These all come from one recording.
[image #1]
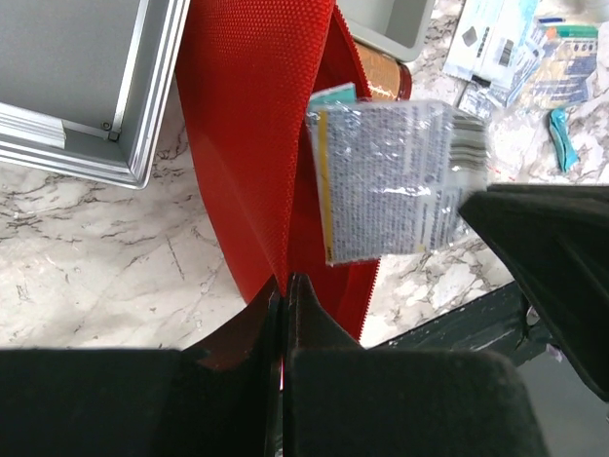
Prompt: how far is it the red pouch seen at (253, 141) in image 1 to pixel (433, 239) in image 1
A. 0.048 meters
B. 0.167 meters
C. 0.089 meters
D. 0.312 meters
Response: C

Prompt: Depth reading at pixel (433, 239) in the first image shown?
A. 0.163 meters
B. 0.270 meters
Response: A

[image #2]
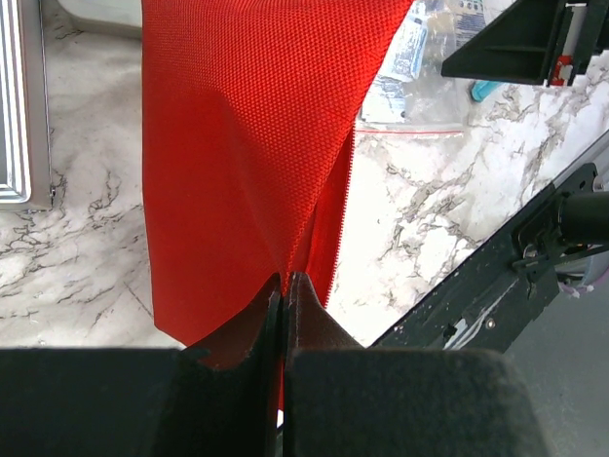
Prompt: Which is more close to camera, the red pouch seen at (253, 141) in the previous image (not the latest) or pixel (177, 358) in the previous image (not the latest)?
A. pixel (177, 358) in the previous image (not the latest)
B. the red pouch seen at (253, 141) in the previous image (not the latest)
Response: A

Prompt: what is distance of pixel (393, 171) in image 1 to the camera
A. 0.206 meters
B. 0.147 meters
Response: B

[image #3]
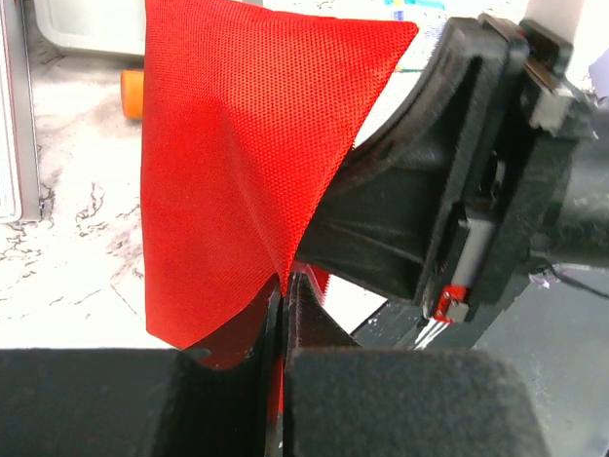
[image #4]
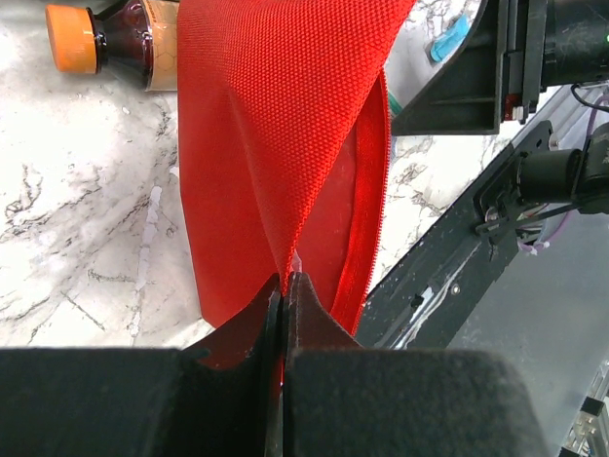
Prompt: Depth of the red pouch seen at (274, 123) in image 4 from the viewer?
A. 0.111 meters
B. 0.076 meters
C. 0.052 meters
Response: A

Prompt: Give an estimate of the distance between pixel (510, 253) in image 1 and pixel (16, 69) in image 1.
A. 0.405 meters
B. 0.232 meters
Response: B

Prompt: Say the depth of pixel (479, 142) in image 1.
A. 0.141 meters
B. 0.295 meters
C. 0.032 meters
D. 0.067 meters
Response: A

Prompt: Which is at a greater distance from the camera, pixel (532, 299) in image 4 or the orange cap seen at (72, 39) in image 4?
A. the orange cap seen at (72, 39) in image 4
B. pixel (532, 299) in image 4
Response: B

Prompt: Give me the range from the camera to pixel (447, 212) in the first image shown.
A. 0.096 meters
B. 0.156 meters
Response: B

